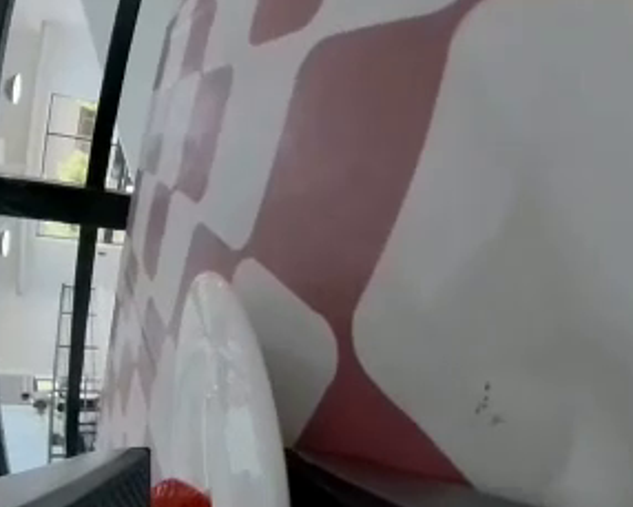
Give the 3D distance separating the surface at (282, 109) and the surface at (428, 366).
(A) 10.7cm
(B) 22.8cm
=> A
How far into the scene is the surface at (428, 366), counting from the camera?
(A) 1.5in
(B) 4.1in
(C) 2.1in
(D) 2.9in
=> D
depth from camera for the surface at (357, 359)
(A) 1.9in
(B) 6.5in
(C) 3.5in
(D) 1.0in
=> C
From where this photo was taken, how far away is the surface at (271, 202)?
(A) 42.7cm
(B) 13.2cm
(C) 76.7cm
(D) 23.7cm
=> B
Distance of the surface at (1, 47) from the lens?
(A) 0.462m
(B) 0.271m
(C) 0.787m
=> B
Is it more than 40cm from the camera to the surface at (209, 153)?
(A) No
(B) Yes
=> A
